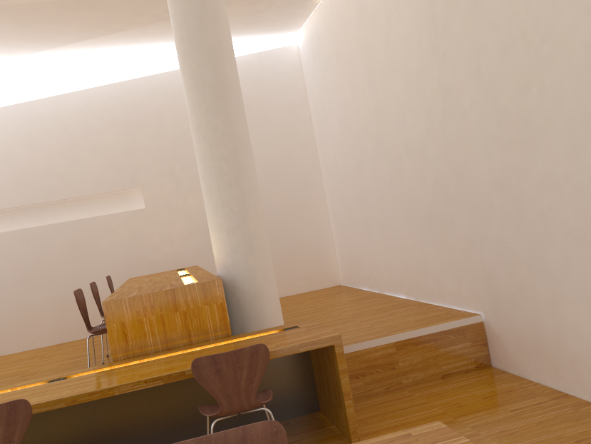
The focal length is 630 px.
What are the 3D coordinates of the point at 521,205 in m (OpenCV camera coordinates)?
(1.35, -0.10, 3.76)

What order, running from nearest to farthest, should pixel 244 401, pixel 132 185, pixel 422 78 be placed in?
pixel 244 401 → pixel 422 78 → pixel 132 185

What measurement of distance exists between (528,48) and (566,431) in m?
2.01

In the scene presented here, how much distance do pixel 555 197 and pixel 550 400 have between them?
3.80 feet

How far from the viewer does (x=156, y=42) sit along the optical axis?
24.1ft

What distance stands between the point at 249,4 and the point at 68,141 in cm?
270

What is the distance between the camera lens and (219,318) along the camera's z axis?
4123 millimetres

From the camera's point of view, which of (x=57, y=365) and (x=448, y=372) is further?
(x=57, y=365)

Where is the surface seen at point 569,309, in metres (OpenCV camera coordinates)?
(1.52, 0.48, 3.47)

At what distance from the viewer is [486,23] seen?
12.4 ft

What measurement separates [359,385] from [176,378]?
1.47 metres

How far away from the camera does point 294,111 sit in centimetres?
804

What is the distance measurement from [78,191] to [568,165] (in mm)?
5782

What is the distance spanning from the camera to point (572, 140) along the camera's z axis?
321 cm

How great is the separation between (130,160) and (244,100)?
1.57 metres

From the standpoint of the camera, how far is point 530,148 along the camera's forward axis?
3.57m

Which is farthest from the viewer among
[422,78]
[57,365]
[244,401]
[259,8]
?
[259,8]

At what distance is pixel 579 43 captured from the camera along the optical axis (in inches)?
119

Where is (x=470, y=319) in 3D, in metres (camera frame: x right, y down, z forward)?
(1.24, 0.69, 4.46)

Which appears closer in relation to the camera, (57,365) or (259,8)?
(57,365)

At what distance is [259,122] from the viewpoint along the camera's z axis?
7.94 meters

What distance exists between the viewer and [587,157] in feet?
10.2

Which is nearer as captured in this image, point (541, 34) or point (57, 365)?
point (541, 34)
